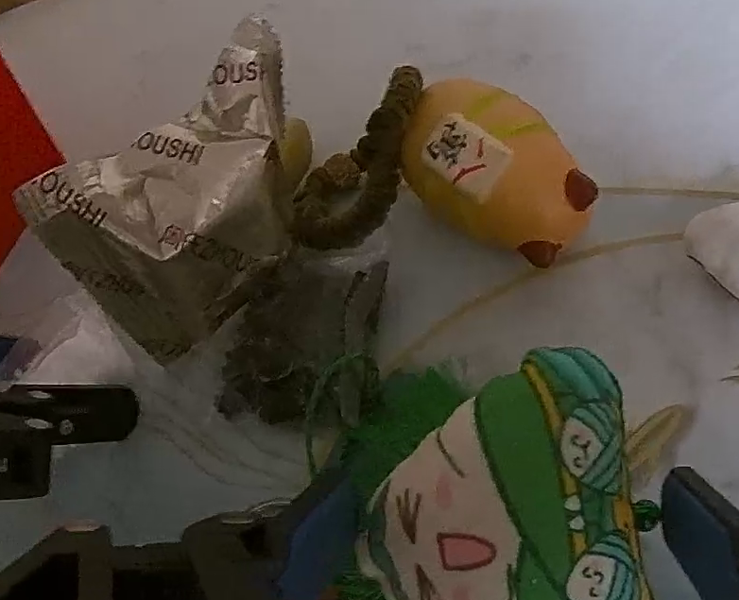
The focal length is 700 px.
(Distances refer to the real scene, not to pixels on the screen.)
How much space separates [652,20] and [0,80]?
0.332 metres

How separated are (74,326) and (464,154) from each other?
0.177m

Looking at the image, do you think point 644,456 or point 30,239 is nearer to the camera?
point 644,456

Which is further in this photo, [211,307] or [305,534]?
[211,307]

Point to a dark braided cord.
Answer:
[367, 165]

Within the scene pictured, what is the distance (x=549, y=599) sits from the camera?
116 millimetres

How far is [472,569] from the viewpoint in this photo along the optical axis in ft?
0.400

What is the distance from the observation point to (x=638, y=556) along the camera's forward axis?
0.384ft

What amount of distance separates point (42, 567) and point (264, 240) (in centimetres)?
14.8

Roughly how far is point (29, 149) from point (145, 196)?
200 millimetres

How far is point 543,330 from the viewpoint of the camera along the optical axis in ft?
0.704

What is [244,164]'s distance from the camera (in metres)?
0.205

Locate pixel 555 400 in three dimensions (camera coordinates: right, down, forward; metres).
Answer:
(0.034, 0.018, 0.126)

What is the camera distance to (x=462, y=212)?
0.217 m

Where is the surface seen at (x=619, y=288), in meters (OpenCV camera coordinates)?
(0.079, -0.004, 0.216)

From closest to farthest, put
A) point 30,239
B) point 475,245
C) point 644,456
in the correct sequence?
point 644,456 < point 475,245 < point 30,239

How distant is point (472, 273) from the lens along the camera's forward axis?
0.237 m

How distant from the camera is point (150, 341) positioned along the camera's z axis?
0.237 meters
